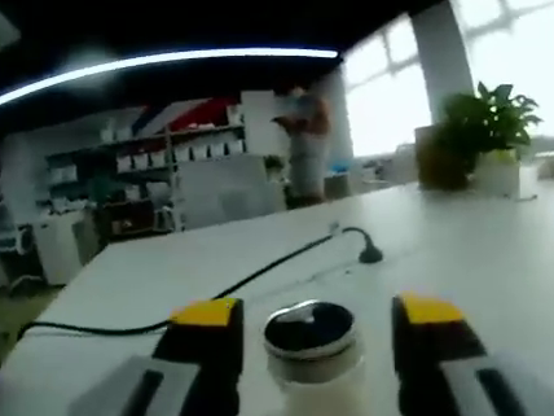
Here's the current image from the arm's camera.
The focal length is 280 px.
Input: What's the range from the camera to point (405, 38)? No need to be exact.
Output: 2.7 m
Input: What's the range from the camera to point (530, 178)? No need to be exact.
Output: 0.7 m
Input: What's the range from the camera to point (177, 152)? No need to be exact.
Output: 4.9 m
